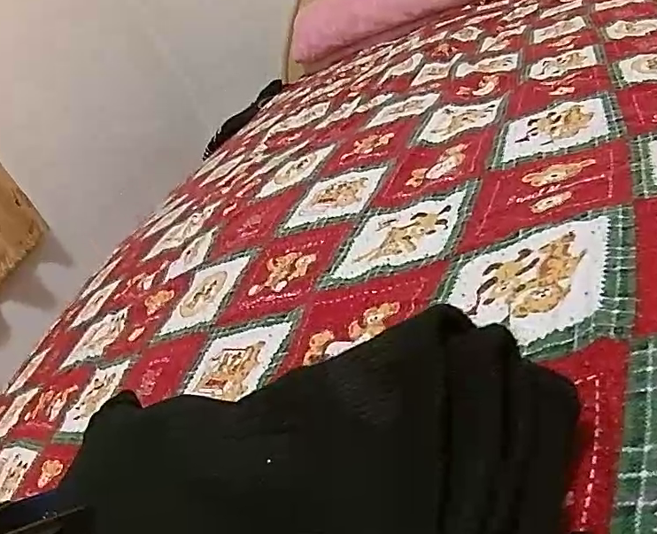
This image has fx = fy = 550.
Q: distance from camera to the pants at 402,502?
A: 0.114 m.
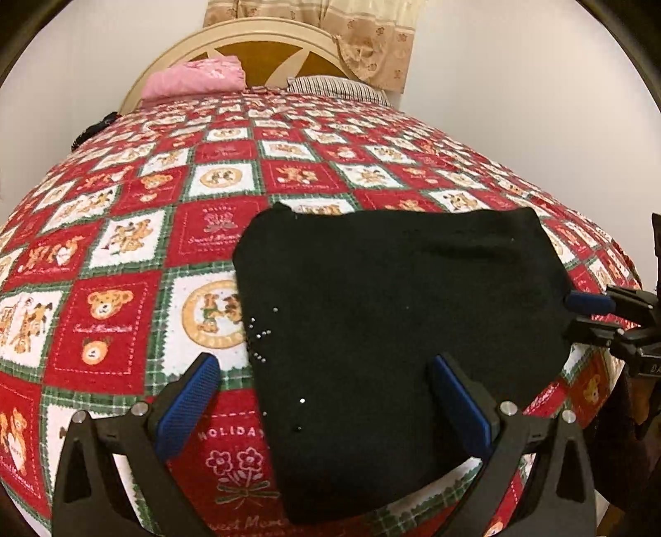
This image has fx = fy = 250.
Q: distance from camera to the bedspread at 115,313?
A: 0.127 m.
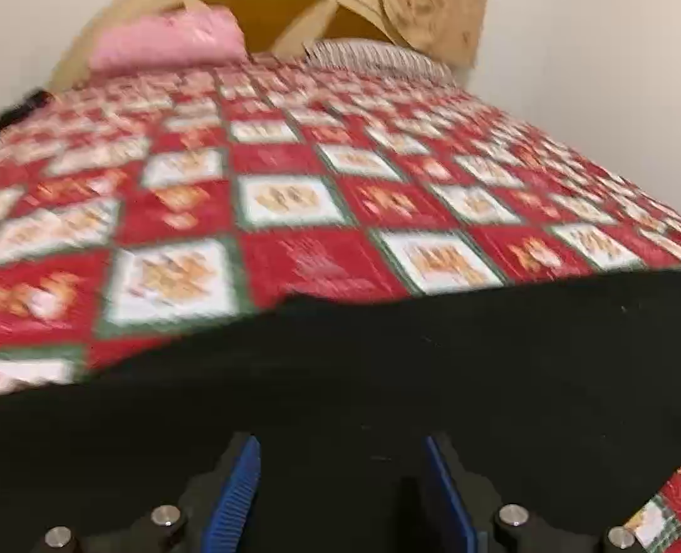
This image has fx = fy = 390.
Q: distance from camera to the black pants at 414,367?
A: 0.159 m.
